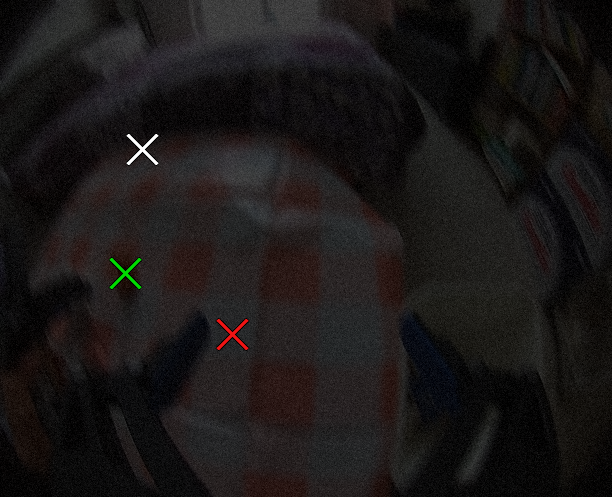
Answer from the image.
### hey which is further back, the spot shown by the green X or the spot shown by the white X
The spot shown by the white X

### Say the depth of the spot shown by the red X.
197 mm

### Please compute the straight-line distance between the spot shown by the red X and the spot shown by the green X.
146 mm

